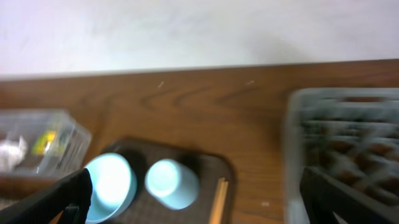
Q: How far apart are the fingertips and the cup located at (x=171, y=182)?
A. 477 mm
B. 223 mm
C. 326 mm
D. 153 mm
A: B
